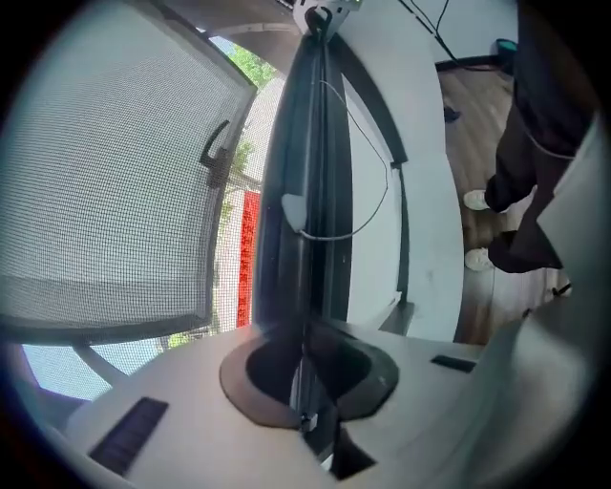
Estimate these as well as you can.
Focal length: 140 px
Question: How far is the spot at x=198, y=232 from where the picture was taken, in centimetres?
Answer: 30.4 cm.

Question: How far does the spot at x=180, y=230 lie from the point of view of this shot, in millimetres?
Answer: 265 mm.

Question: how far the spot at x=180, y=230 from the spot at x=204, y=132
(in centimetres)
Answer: 27.2 cm.

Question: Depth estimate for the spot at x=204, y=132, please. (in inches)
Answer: 11.1 in.

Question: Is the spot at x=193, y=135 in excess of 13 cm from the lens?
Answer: Yes.

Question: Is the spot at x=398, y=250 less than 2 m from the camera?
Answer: Yes.

